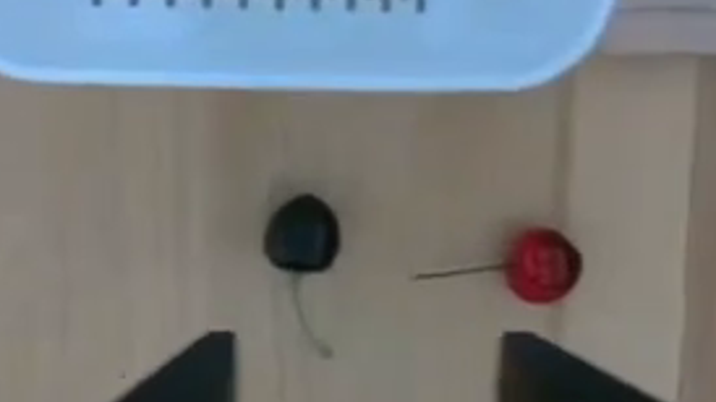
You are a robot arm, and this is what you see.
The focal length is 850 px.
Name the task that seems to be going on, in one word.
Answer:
Sorting
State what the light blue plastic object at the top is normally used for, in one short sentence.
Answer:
It is normally used for holding things.
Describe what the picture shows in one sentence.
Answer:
A dark cherry-like fruit and a red one, both with stems, lie on a pale wood-look surface below a light blue plastic container, with two dark gripper fingertips at the bottom edge.
